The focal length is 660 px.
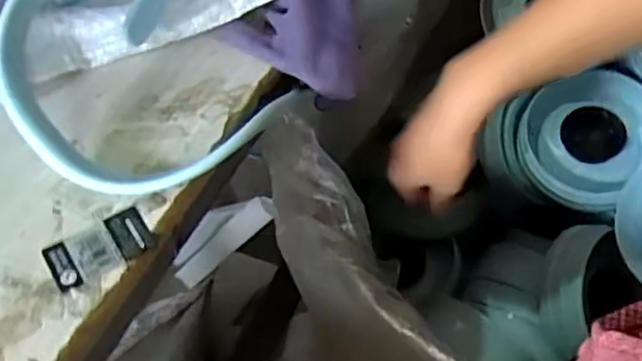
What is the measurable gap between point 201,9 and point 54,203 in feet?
0.551

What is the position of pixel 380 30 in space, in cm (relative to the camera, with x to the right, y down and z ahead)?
(6.5, -16.4, 71.2)

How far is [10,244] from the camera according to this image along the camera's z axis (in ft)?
1.203

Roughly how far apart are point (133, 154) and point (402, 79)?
0.430 metres

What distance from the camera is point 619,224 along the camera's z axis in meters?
0.677

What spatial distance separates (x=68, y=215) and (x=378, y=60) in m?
0.445

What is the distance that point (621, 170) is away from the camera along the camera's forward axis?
0.725 meters

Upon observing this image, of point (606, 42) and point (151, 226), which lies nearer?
point (151, 226)

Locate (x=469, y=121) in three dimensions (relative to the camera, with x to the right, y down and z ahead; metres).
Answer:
(0.106, -0.042, 0.468)

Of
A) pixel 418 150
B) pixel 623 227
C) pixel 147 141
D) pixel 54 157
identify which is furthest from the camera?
pixel 623 227

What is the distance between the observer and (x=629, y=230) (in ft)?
2.212

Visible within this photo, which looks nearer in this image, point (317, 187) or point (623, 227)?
point (317, 187)

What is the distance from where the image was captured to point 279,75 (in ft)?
1.513

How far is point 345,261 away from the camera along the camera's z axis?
508 millimetres

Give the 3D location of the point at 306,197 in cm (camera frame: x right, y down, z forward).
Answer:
(-1.2, 1.4, 53.6)

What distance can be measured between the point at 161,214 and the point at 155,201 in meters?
0.012

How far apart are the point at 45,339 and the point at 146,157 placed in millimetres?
122

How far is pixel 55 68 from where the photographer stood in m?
0.440

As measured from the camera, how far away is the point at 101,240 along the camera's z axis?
14.52 inches

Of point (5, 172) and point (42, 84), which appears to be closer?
point (5, 172)

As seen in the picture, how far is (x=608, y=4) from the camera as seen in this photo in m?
0.397

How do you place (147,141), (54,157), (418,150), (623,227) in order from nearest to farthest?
(54,157)
(147,141)
(418,150)
(623,227)

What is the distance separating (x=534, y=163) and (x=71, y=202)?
53.2 cm
